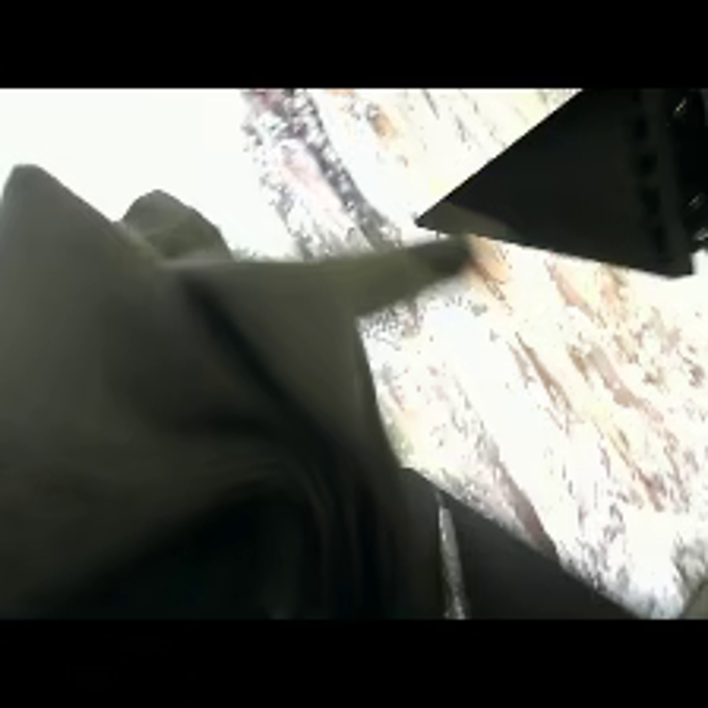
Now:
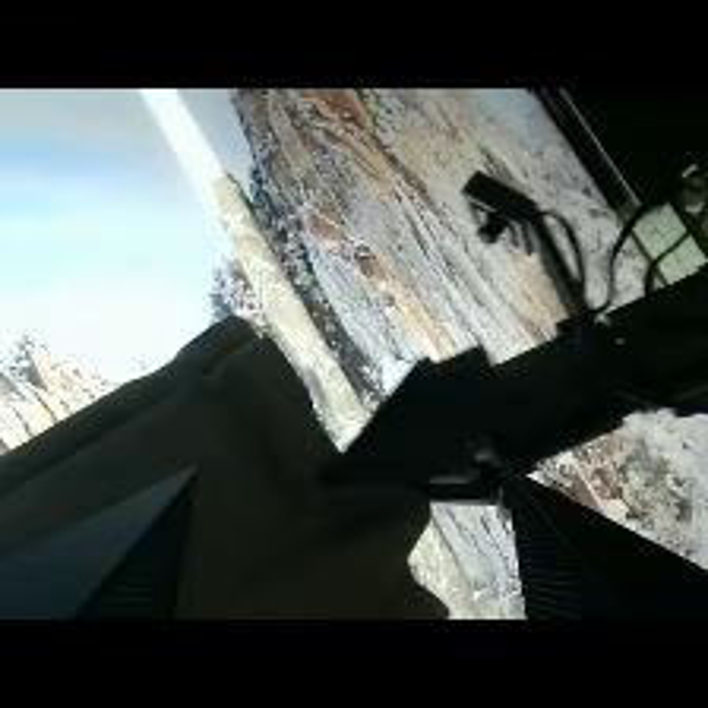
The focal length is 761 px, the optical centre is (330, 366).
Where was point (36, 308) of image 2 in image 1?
out of view
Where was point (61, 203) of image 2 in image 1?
out of view
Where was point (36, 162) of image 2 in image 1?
out of view
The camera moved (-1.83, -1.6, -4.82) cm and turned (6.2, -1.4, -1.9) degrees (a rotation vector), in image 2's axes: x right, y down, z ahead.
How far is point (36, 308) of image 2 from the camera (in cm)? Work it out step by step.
Same point in image 1: out of view, so can't triangulate
Estimated depth: about 38.0 cm
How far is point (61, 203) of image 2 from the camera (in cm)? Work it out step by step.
Same point in image 1: out of view, so can't triangulate
Estimated depth: about 41.9 cm
